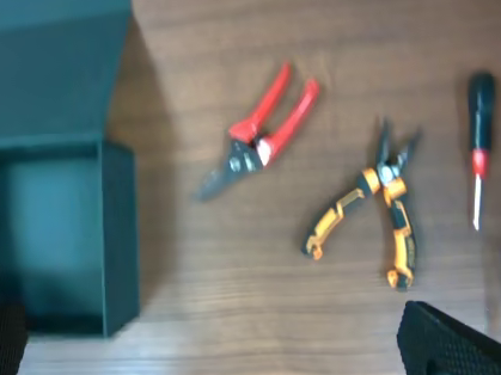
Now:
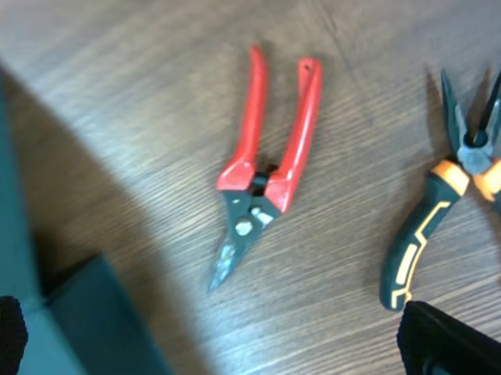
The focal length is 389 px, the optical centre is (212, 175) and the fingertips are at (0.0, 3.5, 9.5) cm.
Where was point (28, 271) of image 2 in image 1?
[103, 117]
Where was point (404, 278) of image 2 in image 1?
[321, 234]
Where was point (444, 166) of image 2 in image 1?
[368, 171]
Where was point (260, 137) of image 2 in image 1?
[266, 116]
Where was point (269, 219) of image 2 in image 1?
[252, 166]
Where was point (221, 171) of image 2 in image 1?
[235, 123]
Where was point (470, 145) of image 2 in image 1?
[386, 162]
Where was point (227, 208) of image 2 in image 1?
[228, 148]
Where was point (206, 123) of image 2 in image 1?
[238, 96]
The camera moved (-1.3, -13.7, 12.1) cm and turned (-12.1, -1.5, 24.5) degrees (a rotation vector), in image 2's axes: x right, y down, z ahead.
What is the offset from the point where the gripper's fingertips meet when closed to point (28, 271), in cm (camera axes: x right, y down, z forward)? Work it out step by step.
Same point in image 1: (103, 117)
Lens distortion: small
Without the rotation = (103, 117) rotated by (12.1, 1.5, -24.5) degrees = (77, 84)
Shift in y = 84 - 271 = -187 px
Pixels from centre = 84 - 175 = -91 px
Depth = (focal length * move down - pixels from centre * move ahead) / shift = (389 * (-13.7) - (-91) * 12.1) / (-187) = (-5329.3 - (-1101.1)) / (-187) = -4228.2 / (-187) = 22.6 cm
Right of the camera = (x - centre x) * depth / focal length = (28 - 212) * 22.6 / 389 = -10.7 cm
Down from the camera = (y - centre y) * depth / focal length = (271 - 175) * 22.6 / 389 = 5.6 cm
Offset = (right, down, depth) - fingertips = (-10.7, 5.6, 22.6) - (0.0, 3.5, 9.5) = (-10.7, 2.1, 13.1) cm
Between the fingers? no
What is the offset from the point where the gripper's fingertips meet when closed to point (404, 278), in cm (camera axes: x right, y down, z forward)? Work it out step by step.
Same point in image 1: (321, 234)
Lens distortion: small
Without the rotation = (321, 234) rotated by (12.1, 1.5, -24.5) degrees = (330, 101)
Shift in y = 101 - 278 = -177 px
Pixels from centre = 101 - 175 = -74 px
Depth = (focal length * move down - pixels from centre * move ahead) / shift = (389 * (-13.7) - (-74) * 12.1) / (-177) = (-5329.3 - (-895.4)) / (-177) = -4433.9 / (-177) = 25.1 cm
Right of the camera = (x - centre x) * depth / focal length = (404 - 212) * 25.1 / 389 = 12.4 cm
Down from the camera = (y - centre y) * depth / focal length = (278 - 175) * 25.1 / 389 = 6.6 cm
Offset = (right, down, depth) - fingertips = (12.4, 6.6, 25.1) - (0.0, 3.5, 9.5) = (12.4, 3.1, 15.6) cm
Between the fingers? no
